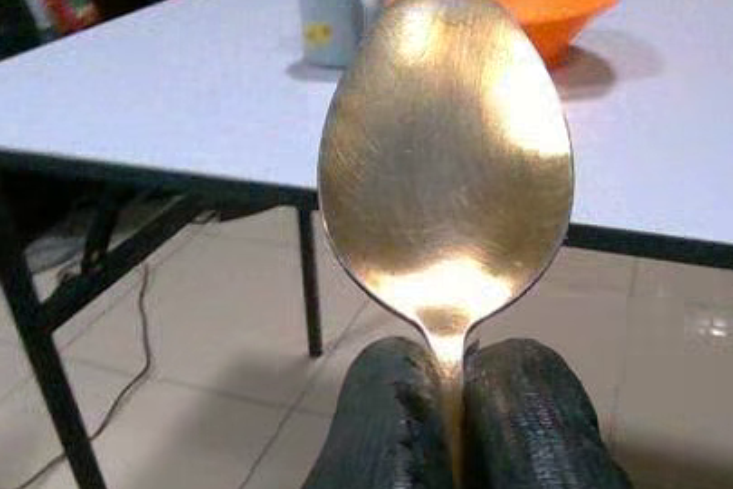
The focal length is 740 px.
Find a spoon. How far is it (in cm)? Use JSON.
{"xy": [444, 163], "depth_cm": 11.4}
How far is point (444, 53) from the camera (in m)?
0.119
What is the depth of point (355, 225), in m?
0.114
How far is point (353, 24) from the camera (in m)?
0.581
